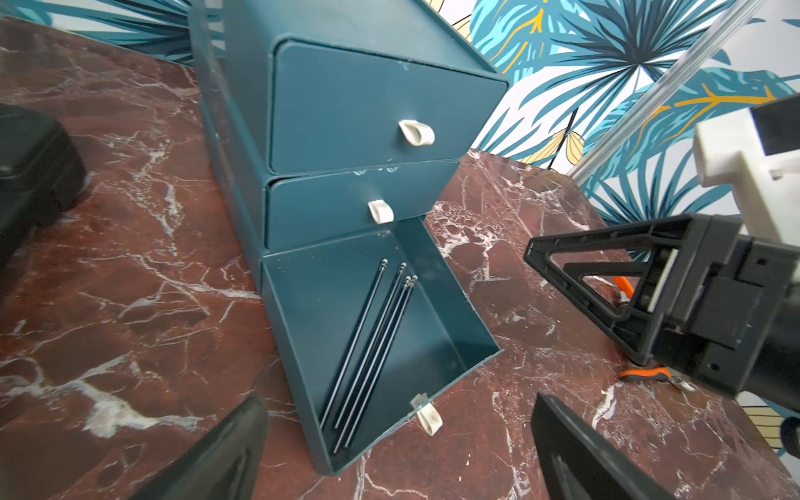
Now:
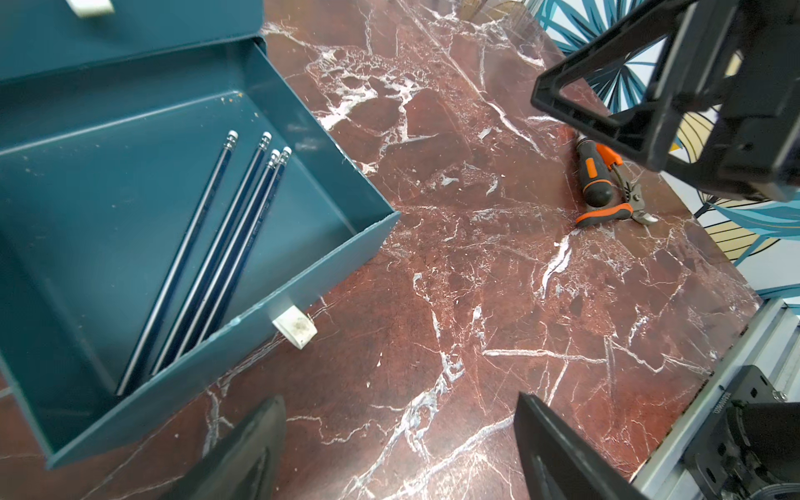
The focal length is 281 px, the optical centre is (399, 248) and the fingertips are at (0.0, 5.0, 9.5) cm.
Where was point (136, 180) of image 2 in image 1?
[331, 284]
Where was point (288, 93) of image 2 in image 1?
[427, 238]
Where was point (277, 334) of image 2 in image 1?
[413, 419]
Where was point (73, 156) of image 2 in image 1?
[301, 262]
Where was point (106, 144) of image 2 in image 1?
[317, 256]
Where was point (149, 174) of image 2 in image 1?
[338, 281]
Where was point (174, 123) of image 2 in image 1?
[351, 248]
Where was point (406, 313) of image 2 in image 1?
[487, 424]
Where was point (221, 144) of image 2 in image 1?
[377, 267]
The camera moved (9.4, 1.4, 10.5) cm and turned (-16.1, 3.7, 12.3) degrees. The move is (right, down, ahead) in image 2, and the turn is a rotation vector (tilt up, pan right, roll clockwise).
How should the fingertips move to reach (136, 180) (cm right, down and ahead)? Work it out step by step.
Match in image 1: (331, 284)
Lens distortion: small
Corrected for the turn = (331, 284) rotated by (16.1, -3.7, -12.3) degrees = (313, 221)
Shift in x = 313 - 136 = 177 px
Pixels from centre = 313 - 399 = -86 px
Depth = (focal length * move right - pixels from centre * move ahead) / shift = (281 * 9.4 - (-86) * 10.5) / 177 = (2641.4 - (-903)) / 177 = 3544.4 / 177 = 20.0 cm
Right of the camera ≈ -18.8 cm
Down from the camera ≈ -4.6 cm
From the fingertips = (right, down, depth) - fingertips = (-18.8, -4.6, 20.0) - (0.0, 5.0, 9.5) = (-18.8, -9.6, 10.5) cm
Between the fingers? no
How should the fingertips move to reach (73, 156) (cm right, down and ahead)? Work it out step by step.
Match in image 1: (301, 262)
Lens distortion: small
Corrected for the turn = (301, 262) rotated by (16.1, -3.7, -12.3) degrees = (275, 206)
Shift in x = 275 - 73 = 202 px
Pixels from centre = 275 - 399 = -124 px
Depth = (focal length * move right - pixels from centre * move ahead) / shift = (281 * 9.4 - (-124) * 10.5) / 202 = (2641.4 - (-1302)) / 202 = 3943.4 / 202 = 19.5 cm
Right of the camera ≈ -22.8 cm
Down from the camera ≈ -6.0 cm
From the fingertips = (right, down, depth) - fingertips = (-22.8, -6.0, 19.5) - (0.0, 5.0, 9.5) = (-22.8, -11.0, 10.0) cm
Between the fingers? no
